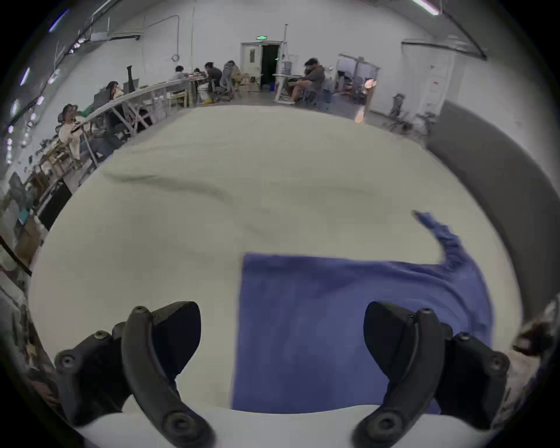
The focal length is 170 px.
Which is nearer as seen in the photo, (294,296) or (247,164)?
(294,296)

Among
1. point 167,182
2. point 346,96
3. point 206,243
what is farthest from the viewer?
point 346,96

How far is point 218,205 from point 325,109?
4.622 m

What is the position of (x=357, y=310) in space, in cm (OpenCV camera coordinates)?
(10.2, 11.2, 18.4)

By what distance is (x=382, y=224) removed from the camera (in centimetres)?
29.3

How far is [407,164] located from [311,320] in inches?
28.38

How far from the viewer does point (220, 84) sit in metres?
2.925

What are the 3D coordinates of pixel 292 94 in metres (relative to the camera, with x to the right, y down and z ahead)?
(0.293, -3.228, 3.297)

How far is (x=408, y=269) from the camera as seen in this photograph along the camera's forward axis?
22.6 centimetres

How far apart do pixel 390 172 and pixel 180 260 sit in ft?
1.976

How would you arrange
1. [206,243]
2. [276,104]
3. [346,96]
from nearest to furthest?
[206,243] → [276,104] → [346,96]

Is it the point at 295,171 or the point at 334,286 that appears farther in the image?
the point at 295,171

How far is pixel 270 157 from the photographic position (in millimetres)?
413

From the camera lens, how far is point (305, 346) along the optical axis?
0.154m

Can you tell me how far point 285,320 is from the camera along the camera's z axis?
173 mm

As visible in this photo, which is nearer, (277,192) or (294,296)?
(294,296)

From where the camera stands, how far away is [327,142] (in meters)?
0.532

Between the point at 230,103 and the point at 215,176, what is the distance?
4.212 meters

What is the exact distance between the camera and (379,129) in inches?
35.71

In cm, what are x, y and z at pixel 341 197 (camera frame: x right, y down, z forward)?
(12.8, -5.6, 33.0)

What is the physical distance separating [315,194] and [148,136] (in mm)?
790

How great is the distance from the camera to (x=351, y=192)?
1.140 ft

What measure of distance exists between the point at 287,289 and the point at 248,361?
0.101 metres
